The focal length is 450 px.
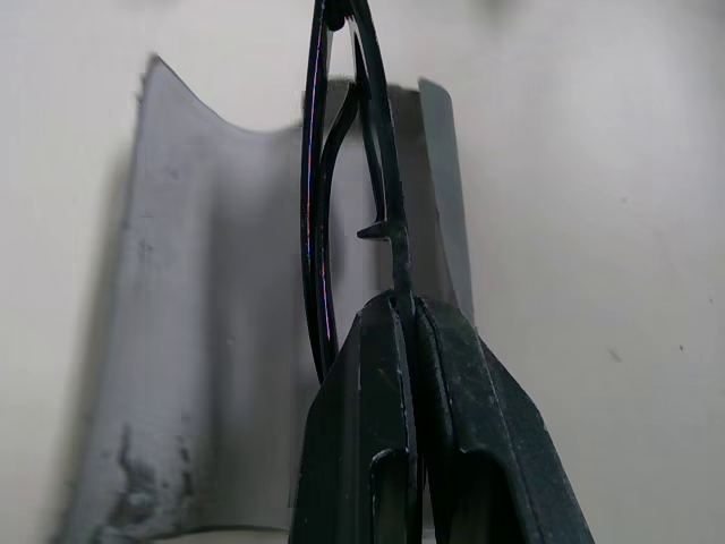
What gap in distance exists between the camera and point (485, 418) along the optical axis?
61 millimetres

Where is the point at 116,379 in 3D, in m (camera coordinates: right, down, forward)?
(-0.078, 0.033, 0.139)

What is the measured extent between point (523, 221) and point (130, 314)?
14.3cm

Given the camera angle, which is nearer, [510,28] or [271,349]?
[271,349]

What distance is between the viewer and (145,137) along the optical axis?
17.3cm

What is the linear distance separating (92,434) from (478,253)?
138 mm

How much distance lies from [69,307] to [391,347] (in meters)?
0.127

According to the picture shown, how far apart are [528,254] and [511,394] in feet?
0.355

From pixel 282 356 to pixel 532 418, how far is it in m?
0.098

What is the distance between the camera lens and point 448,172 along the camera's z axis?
0.572 ft

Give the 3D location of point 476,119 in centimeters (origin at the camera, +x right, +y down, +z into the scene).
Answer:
(4.7, -6.5, 18.5)

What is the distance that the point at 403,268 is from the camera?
0.090m

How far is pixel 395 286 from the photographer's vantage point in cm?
9.0

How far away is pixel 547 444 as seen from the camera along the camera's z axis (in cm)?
6.1

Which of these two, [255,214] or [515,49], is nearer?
[255,214]

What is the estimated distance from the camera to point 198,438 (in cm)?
13.7

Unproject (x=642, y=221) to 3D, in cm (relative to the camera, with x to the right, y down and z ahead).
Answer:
(10.7, -2.1, 17.1)

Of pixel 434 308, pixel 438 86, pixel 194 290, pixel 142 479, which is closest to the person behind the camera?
pixel 434 308

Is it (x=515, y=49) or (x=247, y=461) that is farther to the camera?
(x=515, y=49)

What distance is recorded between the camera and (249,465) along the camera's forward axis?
5.34 inches

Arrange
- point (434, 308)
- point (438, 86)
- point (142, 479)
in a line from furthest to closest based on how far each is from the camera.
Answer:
point (438, 86)
point (142, 479)
point (434, 308)

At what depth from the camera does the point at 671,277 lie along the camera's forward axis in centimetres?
16.3

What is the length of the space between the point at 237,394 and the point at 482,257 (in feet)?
0.316
